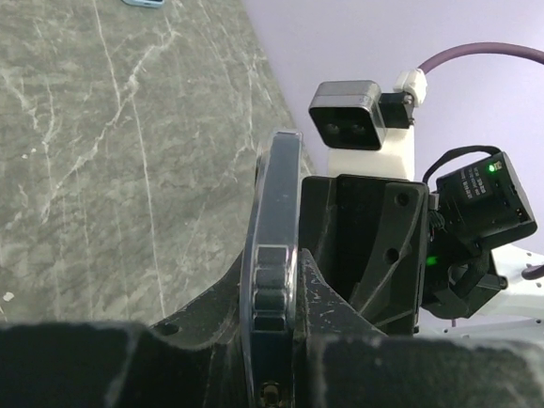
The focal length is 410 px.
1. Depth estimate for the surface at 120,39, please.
Estimated at 504 mm.
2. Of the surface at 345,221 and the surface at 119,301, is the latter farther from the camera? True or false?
True
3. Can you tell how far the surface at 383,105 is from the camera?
Close to 245 mm.
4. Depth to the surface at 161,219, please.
460 mm or so.
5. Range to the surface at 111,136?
Looks like 445 mm.
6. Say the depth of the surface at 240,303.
I'd estimate 91 mm.
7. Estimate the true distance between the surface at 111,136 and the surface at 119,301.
They're about 175 mm apart.
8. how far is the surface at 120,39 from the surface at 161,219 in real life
Roughly 230 mm.
